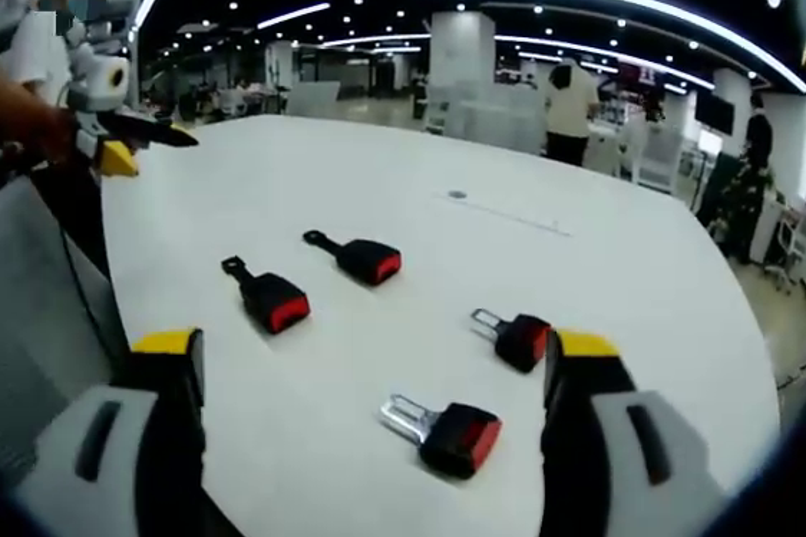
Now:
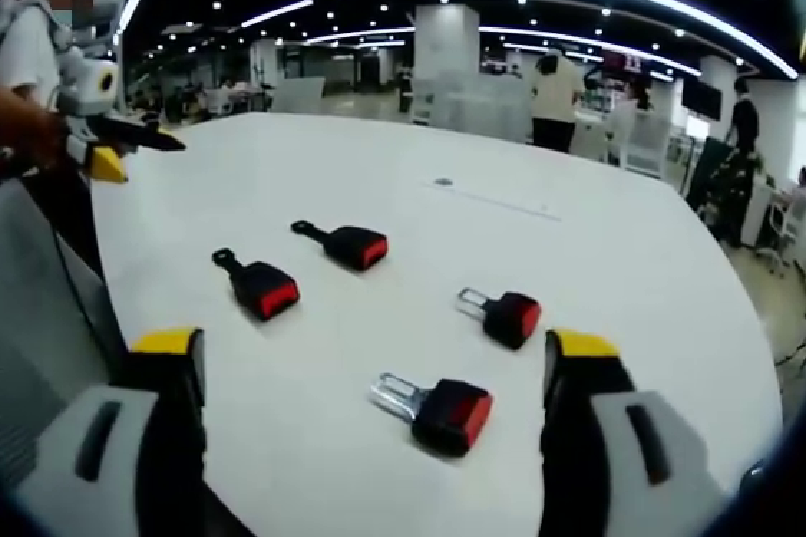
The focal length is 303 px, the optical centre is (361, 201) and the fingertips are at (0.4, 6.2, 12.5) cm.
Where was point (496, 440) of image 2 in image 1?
[503, 463]
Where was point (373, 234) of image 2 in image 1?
[386, 249]
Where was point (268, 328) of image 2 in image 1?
[277, 341]
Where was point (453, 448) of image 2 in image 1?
[460, 472]
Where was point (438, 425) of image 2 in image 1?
[446, 449]
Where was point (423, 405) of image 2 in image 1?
[433, 428]
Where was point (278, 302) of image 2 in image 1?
[288, 316]
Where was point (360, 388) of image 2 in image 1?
[369, 408]
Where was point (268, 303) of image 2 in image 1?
[278, 317]
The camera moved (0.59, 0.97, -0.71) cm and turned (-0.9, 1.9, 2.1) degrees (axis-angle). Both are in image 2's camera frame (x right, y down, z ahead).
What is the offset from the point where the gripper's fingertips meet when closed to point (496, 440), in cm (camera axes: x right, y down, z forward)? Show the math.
Same point in image 1: (503, 463)
Lens distortion: too large to triangulate
Estimated depth ≈ 15.1 cm
Right of the camera ≈ 9.8 cm
Down from the camera ≈ 17.2 cm
From the fingertips = (right, down, depth) - fingertips = (9.8, 17.2, 15.1) - (0.4, 6.2, 12.5) = (9.4, 11.0, 2.6) cm
Between the fingers? no
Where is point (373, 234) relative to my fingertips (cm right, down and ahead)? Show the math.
Same point in image 1: (386, 249)
Lens distortion: small
With the camera's turn undone = (386, 249) rotated by (0.9, -1.9, -2.1) degrees = (378, 243)
Parallax in y = 243 - 234 = 9 px, too small to triangulate
Estimated depth ≈ 37.1 cm
Right of the camera = (x - centre x) · depth / focal length = (373 - 361) · 37.1 / 303 = 1.5 cm
Down from the camera = (y - centre y) · depth / focal length = (234 - 201) · 37.1 / 303 = 4.0 cm
From the fingertips = (right, down, depth) - fingertips = (1.5, 4.0, 37.1) - (0.4, 6.2, 12.5) = (1.1, -2.2, 24.6) cm
Between the fingers? no
